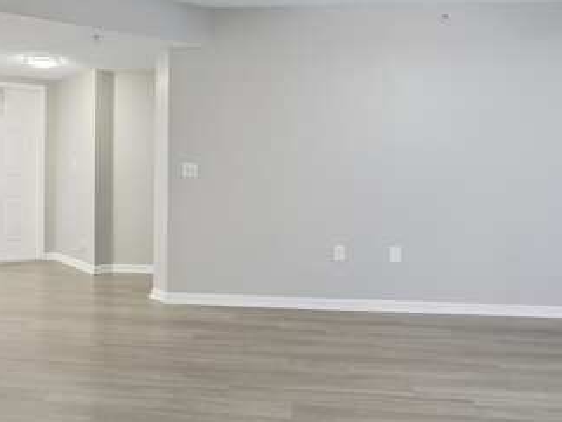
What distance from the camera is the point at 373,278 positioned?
198 inches

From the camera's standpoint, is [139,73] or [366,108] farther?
[139,73]

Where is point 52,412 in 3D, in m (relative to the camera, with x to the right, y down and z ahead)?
(-1.11, 0.98, 2.77)

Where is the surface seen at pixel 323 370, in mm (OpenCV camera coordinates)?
(238, 935, 3501)

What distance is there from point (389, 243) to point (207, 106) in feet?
6.39

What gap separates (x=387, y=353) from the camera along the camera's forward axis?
388 centimetres

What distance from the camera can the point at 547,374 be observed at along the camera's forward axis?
361 cm

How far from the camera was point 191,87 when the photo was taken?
195 inches

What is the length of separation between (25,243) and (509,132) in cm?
552

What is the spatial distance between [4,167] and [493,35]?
5.51m

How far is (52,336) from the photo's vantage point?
13.0 feet

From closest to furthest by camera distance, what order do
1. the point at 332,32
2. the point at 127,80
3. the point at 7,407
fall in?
the point at 7,407 → the point at 332,32 → the point at 127,80

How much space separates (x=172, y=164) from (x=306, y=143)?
1.18 metres

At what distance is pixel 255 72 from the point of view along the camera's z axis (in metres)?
4.93

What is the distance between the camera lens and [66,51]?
5.04m

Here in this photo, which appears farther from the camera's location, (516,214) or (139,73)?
(139,73)

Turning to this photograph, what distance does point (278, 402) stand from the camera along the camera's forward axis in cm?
302

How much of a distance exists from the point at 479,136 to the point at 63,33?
347 cm

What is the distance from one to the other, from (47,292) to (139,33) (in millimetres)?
2584

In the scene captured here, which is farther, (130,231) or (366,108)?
(130,231)

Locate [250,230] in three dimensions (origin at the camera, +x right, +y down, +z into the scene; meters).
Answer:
(-0.28, 0.16, 5.01)

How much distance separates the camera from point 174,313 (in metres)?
4.70

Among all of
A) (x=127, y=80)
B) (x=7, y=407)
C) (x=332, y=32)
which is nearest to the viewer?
(x=7, y=407)
